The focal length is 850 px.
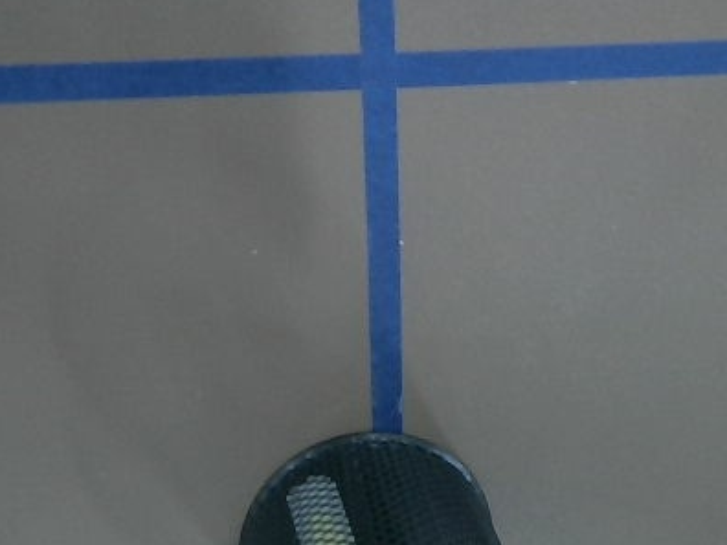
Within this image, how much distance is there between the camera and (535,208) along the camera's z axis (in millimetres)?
256

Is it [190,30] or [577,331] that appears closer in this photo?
[190,30]

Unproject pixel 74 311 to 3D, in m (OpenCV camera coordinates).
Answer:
(-0.084, 0.011, 0.247)

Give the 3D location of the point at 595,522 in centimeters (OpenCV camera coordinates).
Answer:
(7.9, 8.5, 28.9)

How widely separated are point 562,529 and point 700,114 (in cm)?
14.3

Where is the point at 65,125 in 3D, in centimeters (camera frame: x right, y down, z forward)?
(-8.2, -4.0, 23.2)

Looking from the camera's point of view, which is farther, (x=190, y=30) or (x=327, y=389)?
(x=327, y=389)

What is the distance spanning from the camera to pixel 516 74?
244 millimetres

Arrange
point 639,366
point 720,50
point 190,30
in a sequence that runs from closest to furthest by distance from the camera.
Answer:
point 190,30 → point 720,50 → point 639,366

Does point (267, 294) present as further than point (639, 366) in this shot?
No

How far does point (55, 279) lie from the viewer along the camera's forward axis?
244mm

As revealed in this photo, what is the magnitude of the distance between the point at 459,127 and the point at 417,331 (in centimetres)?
6.4

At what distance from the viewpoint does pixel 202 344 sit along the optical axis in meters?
0.25

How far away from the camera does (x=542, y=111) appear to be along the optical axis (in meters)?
0.25

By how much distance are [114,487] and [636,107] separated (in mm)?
196

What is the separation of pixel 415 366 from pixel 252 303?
2.15 inches

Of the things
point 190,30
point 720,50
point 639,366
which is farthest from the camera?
point 639,366

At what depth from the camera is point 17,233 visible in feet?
0.78

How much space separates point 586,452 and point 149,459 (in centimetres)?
14.1

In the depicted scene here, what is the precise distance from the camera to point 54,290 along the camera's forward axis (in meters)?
0.24

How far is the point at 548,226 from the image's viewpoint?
10.16 inches

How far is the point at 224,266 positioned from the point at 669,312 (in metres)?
0.14

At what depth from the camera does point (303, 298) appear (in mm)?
254
